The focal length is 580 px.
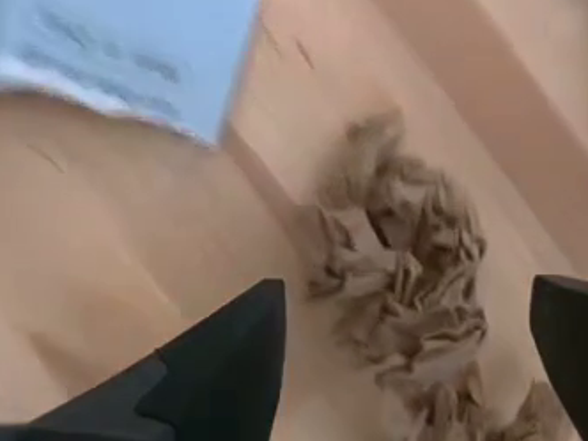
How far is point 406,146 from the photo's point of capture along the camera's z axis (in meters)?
0.173

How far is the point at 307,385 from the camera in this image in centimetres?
16.8

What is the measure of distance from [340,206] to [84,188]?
7.0 centimetres

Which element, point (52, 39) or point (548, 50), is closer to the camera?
point (52, 39)

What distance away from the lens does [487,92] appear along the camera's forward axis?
177 mm

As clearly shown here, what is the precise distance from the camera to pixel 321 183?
0.170 meters

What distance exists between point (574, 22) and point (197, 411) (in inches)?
7.02

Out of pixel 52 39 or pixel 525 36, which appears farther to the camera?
pixel 525 36

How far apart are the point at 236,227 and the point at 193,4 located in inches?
2.51

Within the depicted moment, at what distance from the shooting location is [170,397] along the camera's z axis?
2.66 inches

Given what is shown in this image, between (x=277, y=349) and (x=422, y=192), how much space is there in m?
0.079

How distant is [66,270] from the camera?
16.0 cm

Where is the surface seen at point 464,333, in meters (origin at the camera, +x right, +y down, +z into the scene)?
(0.049, 0.032, 0.161)

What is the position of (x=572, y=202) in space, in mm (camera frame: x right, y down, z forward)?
(92, -6, 180)

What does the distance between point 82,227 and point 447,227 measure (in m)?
0.100

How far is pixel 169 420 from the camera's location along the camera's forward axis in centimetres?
6.4

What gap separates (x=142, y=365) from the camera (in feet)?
0.251

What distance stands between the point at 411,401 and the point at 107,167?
0.361ft

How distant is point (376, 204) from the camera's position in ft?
0.530

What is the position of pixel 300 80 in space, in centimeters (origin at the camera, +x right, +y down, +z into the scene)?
(0.2, -4.1, 16.9)
